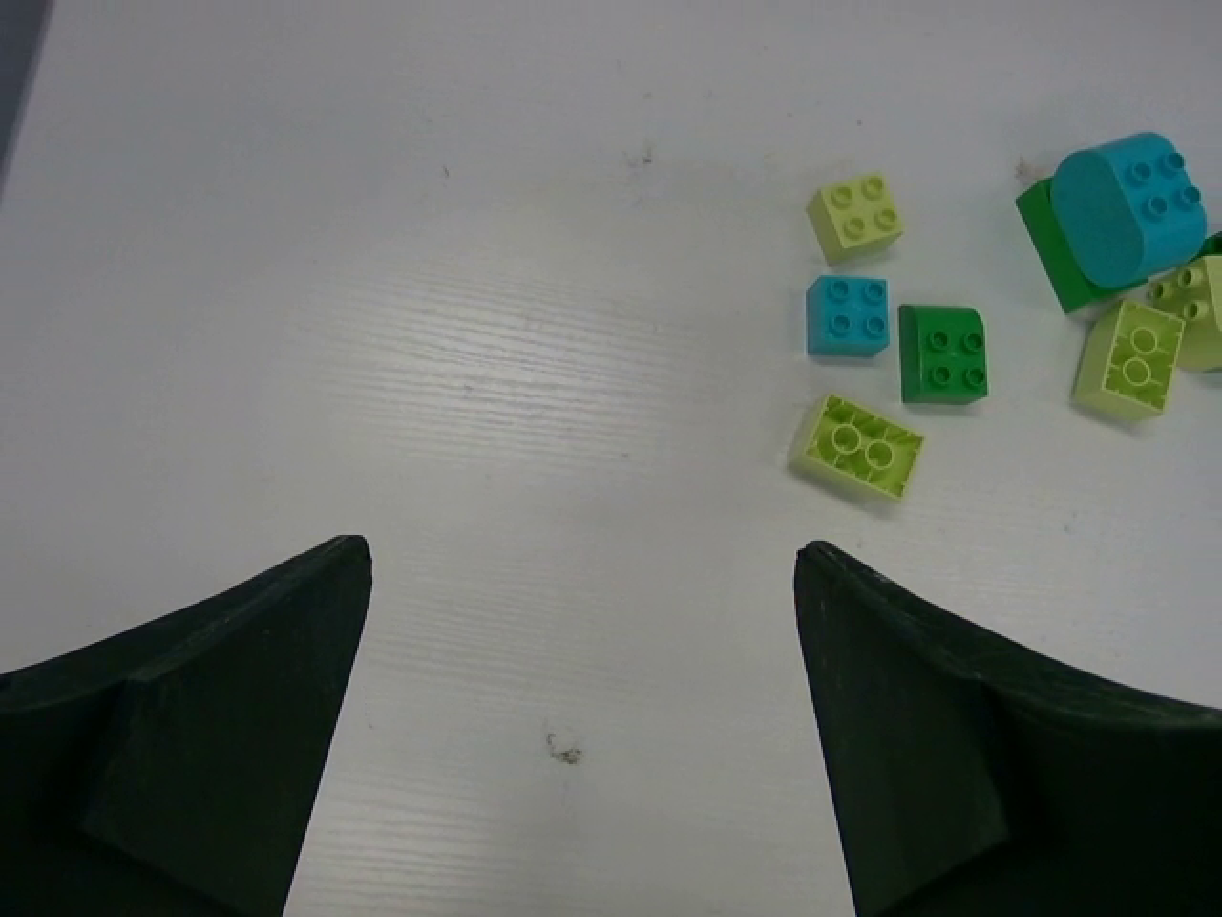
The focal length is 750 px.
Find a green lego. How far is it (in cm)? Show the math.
Position in the image: (944, 371)
Edges: (941, 306), (945, 402)
Size in the image = √((945 − 941)² + (402 − 306)²) = 96 px
Actual size ≈ 4.4 cm
Distance from the camera = focal length × actual size ÷ size in the image = 750 × 4.4 ÷ 96 = 34.4 cm
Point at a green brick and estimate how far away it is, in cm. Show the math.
Position in the image: (1127, 371)
Edges: (1115, 415), (1144, 304)
Size in the image = √((1144 − 1115)² + (415 − 304)²) = 115 px
Actual size ≈ 5.2 cm
Distance from the camera = focal length × actual size ÷ size in the image = 750 × 5.2 ÷ 115 = 33.9 cm
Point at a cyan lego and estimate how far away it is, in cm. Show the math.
Position in the image: (1127, 199)
Edges: (1102, 145), (1156, 272)
Size in the image = √((1156 − 1102)² + (272 − 145)²) = 138 px
Actual size ≈ 5.8 cm
Distance from the camera = focal length × actual size ÷ size in the image = 750 × 5.8 ÷ 138 = 31.5 cm
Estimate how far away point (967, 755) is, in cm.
7.7
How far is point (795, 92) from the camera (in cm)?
36.5
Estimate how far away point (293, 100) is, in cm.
34.7
